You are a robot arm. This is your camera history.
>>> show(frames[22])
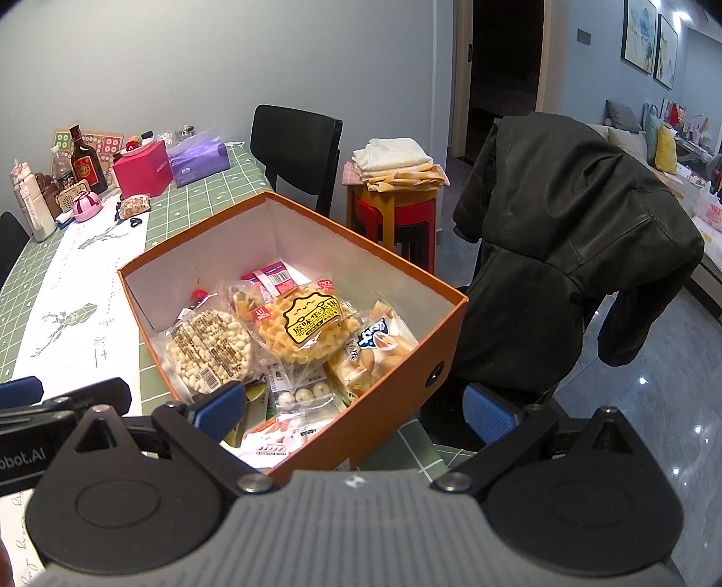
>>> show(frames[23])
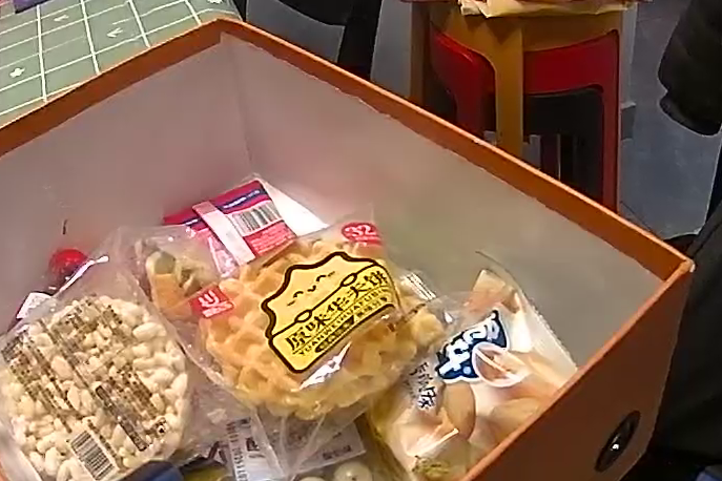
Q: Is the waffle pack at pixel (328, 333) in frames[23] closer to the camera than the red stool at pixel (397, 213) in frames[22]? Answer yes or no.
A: Yes.
